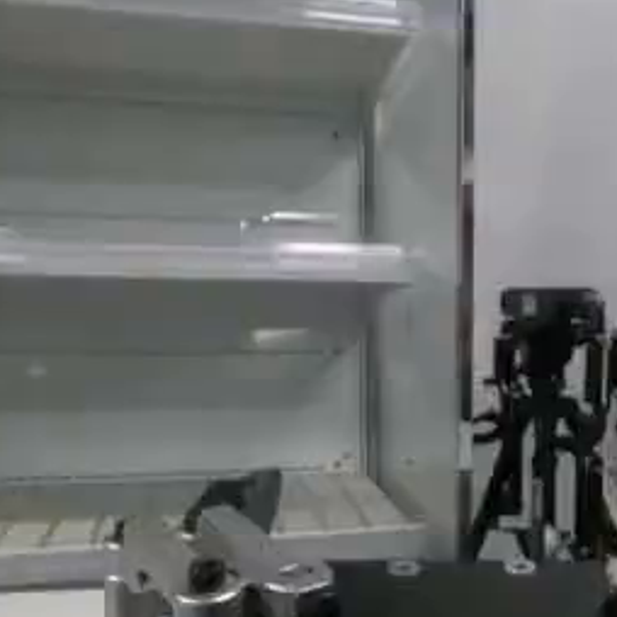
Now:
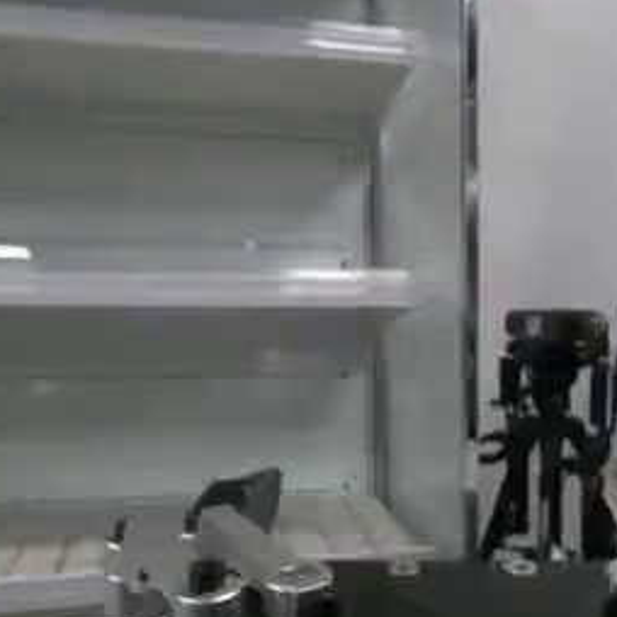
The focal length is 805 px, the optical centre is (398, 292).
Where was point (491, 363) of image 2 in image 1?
[486, 343]
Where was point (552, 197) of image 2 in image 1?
[549, 177]
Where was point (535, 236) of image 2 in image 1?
[531, 216]
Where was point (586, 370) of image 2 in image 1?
[582, 348]
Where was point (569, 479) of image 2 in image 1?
[563, 458]
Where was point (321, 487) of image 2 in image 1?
[313, 464]
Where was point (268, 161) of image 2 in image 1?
[262, 136]
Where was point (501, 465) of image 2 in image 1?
[495, 444]
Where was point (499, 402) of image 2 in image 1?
[493, 381]
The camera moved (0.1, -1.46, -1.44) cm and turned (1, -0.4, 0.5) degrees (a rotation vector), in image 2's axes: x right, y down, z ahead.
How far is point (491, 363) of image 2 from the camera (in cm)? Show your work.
In image 1: (486, 343)
Lens distortion: small
Without the rotation = (486, 343) rotated by (-1, 0.4, -0.5) degrees = (492, 356)
Shift in y = 356 - 363 = -7 px, too small to triangulate
Depth ≈ 167.1 cm
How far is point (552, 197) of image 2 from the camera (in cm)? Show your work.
In image 1: (549, 177)
Lens distortion: small
Without the rotation = (549, 177) rotated by (-1, 0.4, -0.5) degrees = (554, 190)
Shift in y = 190 - 197 = -7 px, too small to triangulate
Depth ≈ 183.0 cm
